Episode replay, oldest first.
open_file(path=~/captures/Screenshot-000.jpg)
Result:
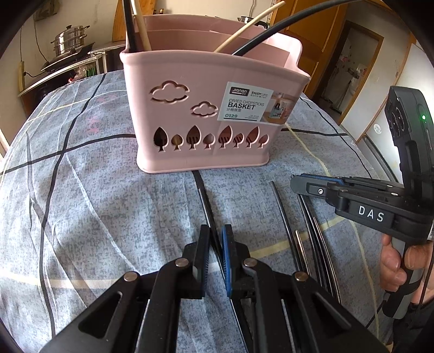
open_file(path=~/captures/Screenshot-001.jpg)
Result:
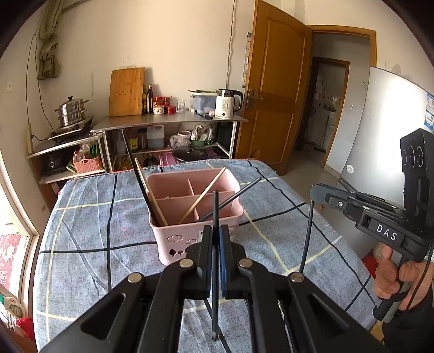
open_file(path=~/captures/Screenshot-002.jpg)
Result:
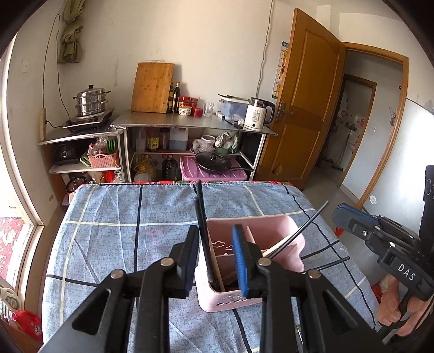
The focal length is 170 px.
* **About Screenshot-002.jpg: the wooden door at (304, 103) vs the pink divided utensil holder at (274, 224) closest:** The pink divided utensil holder.
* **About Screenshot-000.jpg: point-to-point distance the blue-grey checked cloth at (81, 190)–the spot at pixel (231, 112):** 15.0 cm.
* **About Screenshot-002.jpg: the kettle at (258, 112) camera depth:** 107.7 cm.
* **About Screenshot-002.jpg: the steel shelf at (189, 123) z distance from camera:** 105.1 cm.
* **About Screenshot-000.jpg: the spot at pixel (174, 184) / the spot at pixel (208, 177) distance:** 3.1 cm.
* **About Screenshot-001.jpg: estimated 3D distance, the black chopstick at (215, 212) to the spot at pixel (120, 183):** 43.2 cm.
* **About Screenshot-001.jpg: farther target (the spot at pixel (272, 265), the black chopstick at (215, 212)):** The spot at pixel (272, 265).
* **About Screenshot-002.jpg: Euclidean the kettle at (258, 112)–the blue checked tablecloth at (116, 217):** 108.7 cm.
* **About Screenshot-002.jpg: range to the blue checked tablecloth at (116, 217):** 35.0 cm.
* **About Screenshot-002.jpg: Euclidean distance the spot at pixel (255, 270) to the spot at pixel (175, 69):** 149.1 cm.
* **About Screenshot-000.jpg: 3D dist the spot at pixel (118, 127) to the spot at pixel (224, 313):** 22.1 cm.
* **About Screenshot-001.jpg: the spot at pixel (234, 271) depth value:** 7.6 cm.
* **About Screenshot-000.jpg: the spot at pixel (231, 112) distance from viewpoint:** 12.0 cm.
